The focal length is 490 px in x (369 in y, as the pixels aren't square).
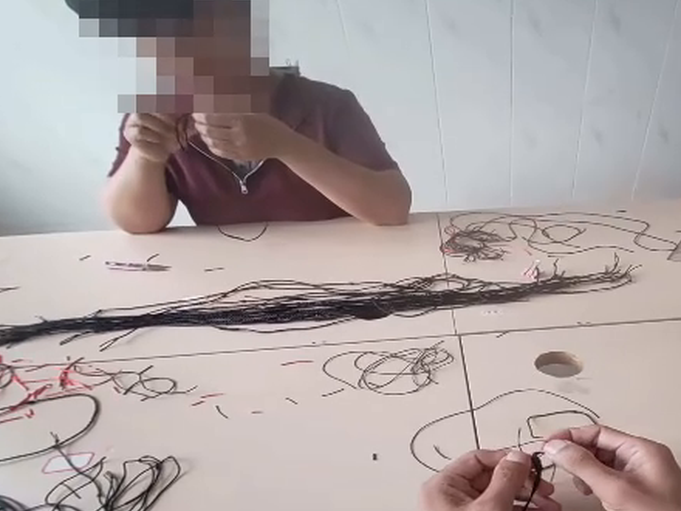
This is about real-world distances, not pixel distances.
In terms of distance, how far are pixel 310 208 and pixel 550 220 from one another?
42.2cm

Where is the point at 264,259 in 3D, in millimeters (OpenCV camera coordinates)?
(-108, 15, 859)

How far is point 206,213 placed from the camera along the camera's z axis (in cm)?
107.5

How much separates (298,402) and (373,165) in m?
0.61

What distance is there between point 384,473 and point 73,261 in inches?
30.87

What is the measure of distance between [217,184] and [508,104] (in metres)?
1.22

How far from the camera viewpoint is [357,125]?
979mm

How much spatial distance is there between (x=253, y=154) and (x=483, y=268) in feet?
1.27

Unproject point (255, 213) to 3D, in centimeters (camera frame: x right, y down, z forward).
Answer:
(-13.5, -8.4, 102.3)

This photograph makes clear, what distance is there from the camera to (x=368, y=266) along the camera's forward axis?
0.78m

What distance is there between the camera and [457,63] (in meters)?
1.79

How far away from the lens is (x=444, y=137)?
1.93 metres

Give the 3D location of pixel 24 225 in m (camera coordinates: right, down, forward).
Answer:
(-1.016, -0.077, 2.168)

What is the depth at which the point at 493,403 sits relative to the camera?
41.7 centimetres

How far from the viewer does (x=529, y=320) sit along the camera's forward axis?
55.2 cm

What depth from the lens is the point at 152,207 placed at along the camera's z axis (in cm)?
101.2

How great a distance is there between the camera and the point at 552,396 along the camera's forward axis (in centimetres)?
41.1
